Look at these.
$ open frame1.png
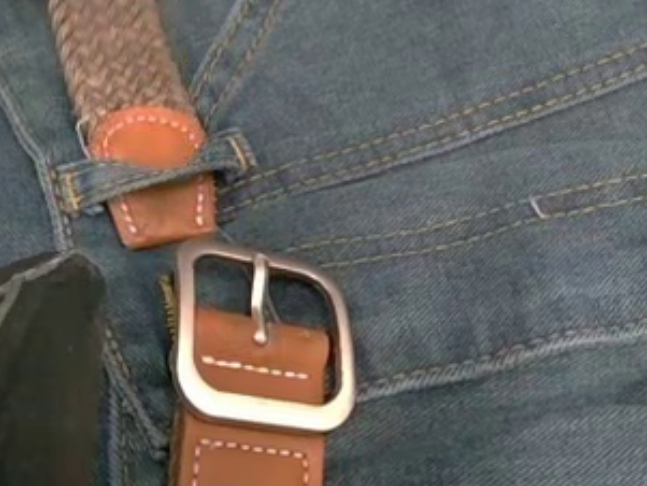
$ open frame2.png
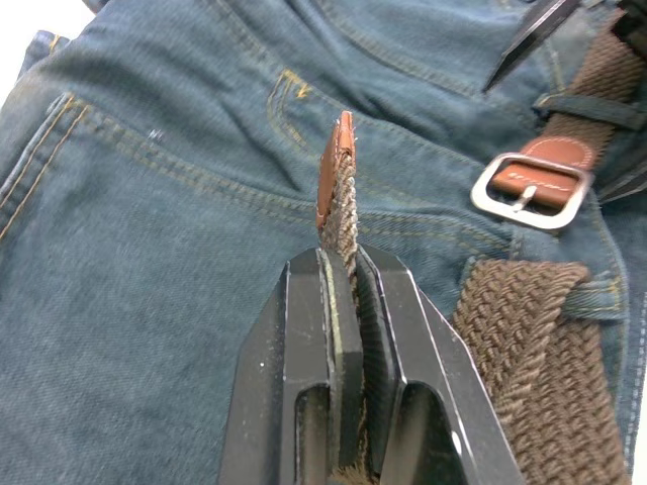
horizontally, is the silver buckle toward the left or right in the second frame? right
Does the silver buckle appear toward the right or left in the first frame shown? left
